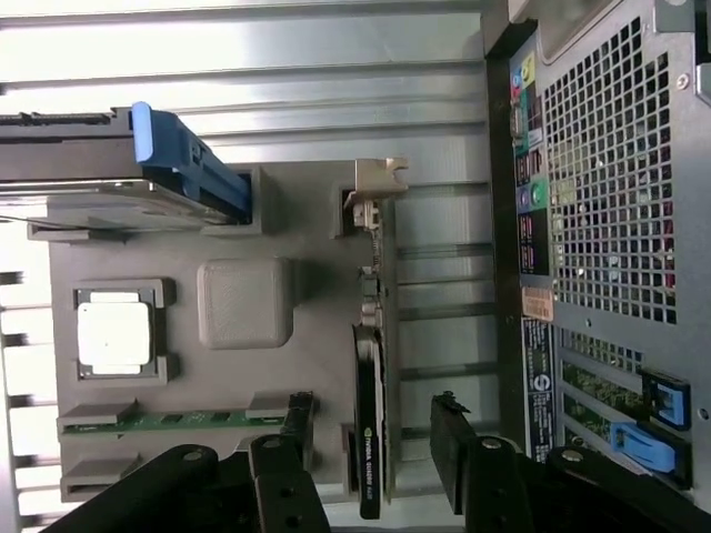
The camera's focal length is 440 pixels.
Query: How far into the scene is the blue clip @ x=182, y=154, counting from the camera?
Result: about 0.132 metres
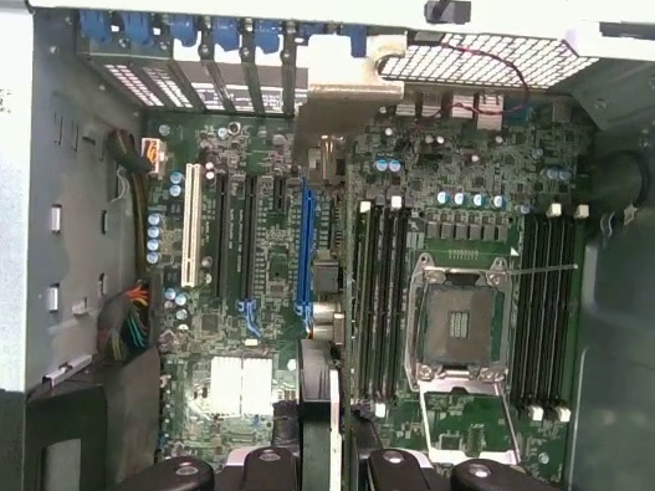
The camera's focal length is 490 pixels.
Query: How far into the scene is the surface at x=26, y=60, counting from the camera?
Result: about 0.200 metres
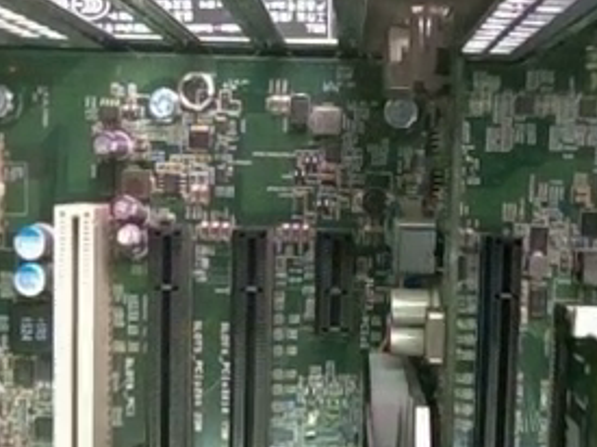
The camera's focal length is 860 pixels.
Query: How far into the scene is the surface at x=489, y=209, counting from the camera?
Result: about 0.211 metres
